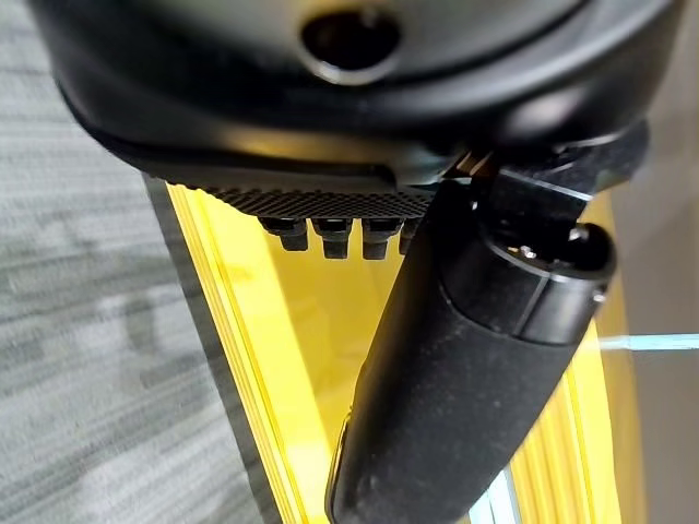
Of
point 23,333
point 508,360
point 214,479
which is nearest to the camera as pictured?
point 508,360

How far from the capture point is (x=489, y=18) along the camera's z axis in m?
0.04

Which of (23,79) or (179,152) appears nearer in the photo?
(179,152)

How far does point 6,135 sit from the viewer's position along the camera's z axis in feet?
1.43

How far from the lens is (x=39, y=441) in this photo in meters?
0.43

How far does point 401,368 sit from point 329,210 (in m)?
0.05

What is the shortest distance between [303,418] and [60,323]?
36.5cm

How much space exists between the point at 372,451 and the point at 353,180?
0.08 meters

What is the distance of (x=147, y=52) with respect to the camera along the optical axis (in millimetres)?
48

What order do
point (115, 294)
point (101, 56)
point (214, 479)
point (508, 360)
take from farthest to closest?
1. point (214, 479)
2. point (115, 294)
3. point (508, 360)
4. point (101, 56)

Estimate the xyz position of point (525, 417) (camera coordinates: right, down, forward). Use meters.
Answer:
(0.040, 0.035, 0.081)

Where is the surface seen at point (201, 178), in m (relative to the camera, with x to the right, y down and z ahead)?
(-0.034, -0.021, 0.070)

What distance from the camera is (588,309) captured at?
67 mm

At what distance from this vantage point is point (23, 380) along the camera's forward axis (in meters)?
0.43

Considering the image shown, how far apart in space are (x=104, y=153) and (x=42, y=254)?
0.18 meters

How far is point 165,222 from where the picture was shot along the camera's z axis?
564 mm

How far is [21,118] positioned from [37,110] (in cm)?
2.5

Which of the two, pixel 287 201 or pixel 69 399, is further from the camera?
pixel 69 399

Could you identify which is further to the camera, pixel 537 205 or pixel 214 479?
pixel 214 479

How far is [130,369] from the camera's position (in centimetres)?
51.1

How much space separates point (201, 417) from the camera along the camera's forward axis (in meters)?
0.58

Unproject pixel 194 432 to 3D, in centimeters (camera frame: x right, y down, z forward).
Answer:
(-29.0, 26.8, 56.8)
